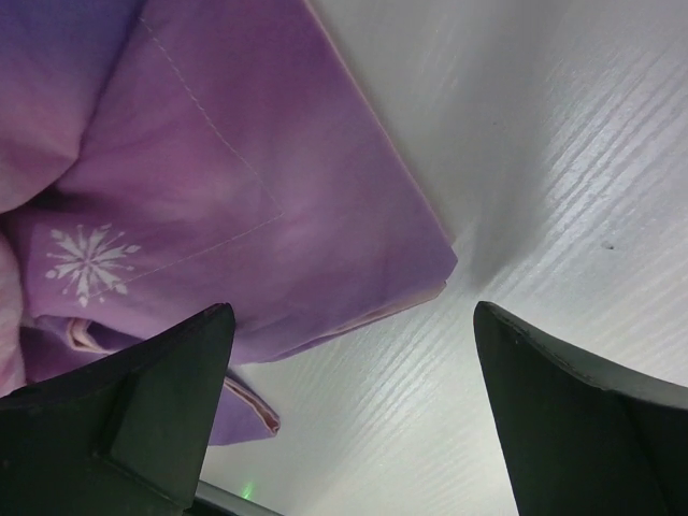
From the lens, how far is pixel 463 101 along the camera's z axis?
0.368ft

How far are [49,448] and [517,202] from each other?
12.3 centimetres

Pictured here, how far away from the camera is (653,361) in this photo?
0.150 meters

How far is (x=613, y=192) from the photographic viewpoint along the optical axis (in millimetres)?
118

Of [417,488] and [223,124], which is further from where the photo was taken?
[417,488]

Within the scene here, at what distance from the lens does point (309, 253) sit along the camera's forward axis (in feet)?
0.511

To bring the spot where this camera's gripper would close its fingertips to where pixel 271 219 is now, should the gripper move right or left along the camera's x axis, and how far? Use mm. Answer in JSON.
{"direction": "left", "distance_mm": 29}

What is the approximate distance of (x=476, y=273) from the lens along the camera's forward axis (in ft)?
0.471

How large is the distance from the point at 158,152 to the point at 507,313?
0.126 m

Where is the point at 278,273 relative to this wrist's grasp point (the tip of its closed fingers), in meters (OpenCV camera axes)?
(-0.029, -0.013, 0.016)

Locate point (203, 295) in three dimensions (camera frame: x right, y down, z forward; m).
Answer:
(-0.061, 0.015, 0.175)

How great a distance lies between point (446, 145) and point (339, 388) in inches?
5.10

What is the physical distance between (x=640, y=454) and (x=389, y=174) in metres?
0.092

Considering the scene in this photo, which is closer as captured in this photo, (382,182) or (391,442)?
(382,182)

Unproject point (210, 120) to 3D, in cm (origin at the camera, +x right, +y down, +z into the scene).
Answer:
(-4.4, -4.4, 13.2)

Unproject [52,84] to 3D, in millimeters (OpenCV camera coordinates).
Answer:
(-89, -52, 125)

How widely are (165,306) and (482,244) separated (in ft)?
0.416

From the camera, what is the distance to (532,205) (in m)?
0.125

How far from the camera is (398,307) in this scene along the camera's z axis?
16.1cm

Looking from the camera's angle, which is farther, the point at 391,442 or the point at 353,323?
the point at 391,442

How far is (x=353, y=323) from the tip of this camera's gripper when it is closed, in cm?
2.3

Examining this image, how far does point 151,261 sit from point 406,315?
0.103 m

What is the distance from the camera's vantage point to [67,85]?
0.126m

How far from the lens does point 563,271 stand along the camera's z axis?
136 millimetres

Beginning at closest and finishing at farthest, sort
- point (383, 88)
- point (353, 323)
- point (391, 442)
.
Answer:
point (383, 88)
point (353, 323)
point (391, 442)

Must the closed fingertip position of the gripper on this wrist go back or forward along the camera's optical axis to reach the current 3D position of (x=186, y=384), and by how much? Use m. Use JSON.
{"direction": "back", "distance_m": 0.041}

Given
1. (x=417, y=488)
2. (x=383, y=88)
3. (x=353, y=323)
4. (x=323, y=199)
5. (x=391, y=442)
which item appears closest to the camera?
(x=383, y=88)
